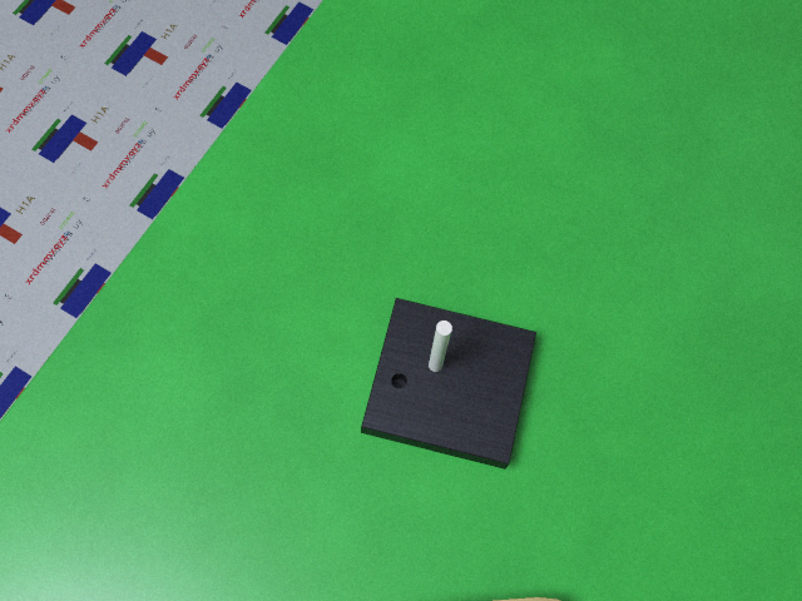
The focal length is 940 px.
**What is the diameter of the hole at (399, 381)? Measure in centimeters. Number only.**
0.8

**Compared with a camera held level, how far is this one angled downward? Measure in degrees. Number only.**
69

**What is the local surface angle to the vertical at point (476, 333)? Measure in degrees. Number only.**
90

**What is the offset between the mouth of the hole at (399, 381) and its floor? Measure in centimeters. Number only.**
1.0

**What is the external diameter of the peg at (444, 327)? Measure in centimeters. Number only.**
0.7

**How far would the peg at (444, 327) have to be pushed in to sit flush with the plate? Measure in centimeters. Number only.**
6.0

